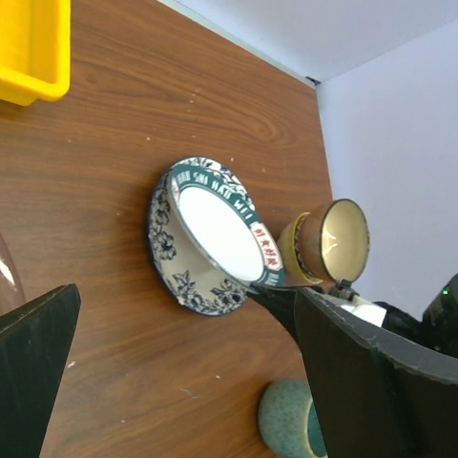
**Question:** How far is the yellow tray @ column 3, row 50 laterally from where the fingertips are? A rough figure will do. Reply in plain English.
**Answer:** The sideways correction needed to align the end effector with the yellow tray @ column 3, row 50 is 19 cm left.

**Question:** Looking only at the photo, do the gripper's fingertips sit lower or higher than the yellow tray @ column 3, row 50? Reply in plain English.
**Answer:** In the photo, the gripper's fingertips appear lower than the yellow tray @ column 3, row 50.

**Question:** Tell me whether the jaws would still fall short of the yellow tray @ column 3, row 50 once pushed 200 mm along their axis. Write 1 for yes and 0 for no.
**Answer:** 1

